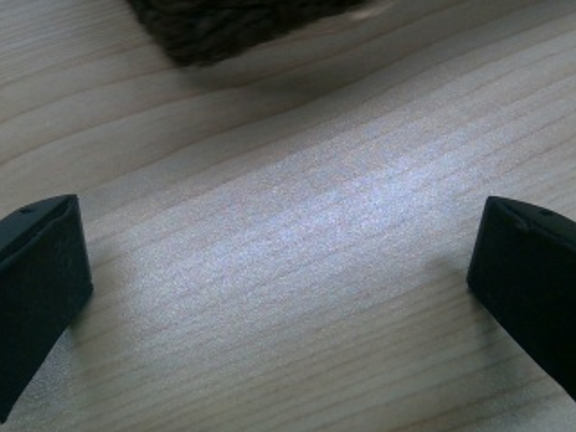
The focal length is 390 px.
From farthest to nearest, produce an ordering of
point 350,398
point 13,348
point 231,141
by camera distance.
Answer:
point 231,141, point 350,398, point 13,348

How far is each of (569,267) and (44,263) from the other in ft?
0.288

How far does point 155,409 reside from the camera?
8.4cm

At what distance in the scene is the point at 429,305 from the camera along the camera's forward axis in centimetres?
9.9

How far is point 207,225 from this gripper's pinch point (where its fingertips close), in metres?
0.024

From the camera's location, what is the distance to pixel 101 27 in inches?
4.88

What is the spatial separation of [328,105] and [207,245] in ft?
0.185

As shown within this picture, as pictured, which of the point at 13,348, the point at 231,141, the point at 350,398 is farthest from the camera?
the point at 231,141

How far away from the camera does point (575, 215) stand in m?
0.113

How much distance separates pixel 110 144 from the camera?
0.353 feet

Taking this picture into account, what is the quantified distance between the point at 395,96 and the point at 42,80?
4.30 inches

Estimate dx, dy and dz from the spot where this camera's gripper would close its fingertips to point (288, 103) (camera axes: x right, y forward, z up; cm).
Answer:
(0.0, 0.7, 3.6)

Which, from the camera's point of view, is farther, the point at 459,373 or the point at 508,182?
the point at 508,182

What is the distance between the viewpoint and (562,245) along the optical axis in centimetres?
6.6

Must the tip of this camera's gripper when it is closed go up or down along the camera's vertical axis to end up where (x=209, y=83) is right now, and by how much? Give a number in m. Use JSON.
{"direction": "up", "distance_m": 0.043}

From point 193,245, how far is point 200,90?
5.0 centimetres

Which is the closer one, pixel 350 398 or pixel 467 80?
pixel 350 398

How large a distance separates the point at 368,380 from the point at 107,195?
8.1 centimetres

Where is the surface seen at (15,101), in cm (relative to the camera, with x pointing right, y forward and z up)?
(-8.2, 11.0, 3.4)

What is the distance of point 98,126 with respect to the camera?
0.359ft

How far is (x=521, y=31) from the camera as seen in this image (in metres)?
0.139

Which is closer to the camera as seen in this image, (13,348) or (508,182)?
(13,348)

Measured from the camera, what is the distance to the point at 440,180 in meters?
0.113

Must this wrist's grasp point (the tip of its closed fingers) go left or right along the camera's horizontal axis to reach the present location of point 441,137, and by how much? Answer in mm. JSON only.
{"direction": "right", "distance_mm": 45}

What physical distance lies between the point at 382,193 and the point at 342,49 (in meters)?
0.052

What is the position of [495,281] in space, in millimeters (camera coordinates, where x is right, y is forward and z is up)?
(42, 83, -13)

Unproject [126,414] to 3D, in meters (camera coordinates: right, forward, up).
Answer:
(-0.036, 0.083, -0.044)
